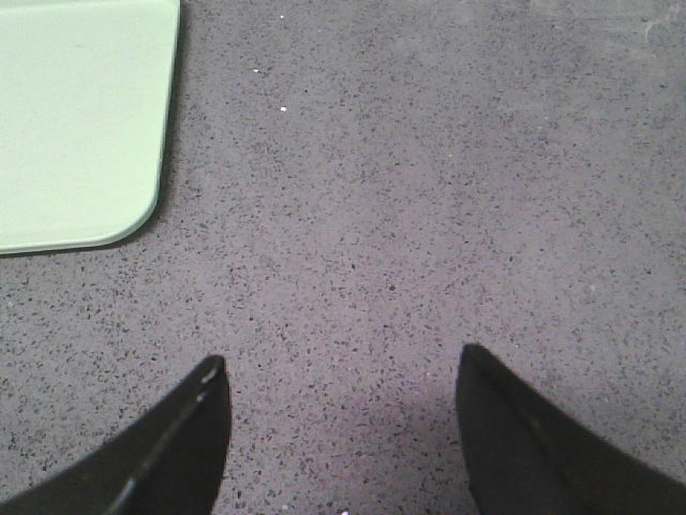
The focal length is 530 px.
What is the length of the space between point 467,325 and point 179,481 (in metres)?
0.230

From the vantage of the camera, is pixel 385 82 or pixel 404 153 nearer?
pixel 404 153

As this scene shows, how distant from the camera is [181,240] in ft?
1.074

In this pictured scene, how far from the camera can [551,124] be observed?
1.212 ft

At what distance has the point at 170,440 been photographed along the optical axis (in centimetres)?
8.0

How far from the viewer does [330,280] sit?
1.012 ft

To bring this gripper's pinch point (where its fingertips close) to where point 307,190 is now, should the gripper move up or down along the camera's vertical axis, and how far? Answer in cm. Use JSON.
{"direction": "up", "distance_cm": 6.8}

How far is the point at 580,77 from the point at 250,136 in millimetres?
247

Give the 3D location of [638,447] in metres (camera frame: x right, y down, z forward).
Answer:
(0.143, 0.097, 0.255)

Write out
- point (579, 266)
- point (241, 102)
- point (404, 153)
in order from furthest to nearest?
point (241, 102) > point (404, 153) > point (579, 266)

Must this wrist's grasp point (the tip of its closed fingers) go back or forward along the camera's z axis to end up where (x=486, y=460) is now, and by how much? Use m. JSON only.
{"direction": "back", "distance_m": 0.019}

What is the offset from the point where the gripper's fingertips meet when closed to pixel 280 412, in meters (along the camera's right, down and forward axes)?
(-0.033, 0.053, 0.152)

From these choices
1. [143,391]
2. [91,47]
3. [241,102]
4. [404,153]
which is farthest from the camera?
[91,47]

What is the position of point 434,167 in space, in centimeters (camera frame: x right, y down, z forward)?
(6.3, -5.1, 35.2)

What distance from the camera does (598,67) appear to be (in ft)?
1.309

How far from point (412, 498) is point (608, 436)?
10.0cm

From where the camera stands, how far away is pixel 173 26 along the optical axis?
427mm

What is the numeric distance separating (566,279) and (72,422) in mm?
277

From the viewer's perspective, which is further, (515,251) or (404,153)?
(404,153)

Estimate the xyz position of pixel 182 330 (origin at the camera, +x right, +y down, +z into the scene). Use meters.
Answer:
(-0.088, 0.048, 0.295)

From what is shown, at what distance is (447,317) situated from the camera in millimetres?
294

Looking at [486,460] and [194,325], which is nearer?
[486,460]

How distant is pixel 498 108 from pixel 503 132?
0.023 m

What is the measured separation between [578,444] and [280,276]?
0.807 feet

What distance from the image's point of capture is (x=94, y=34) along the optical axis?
1.432 feet

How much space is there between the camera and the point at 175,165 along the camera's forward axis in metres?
0.360

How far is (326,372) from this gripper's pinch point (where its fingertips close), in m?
0.167
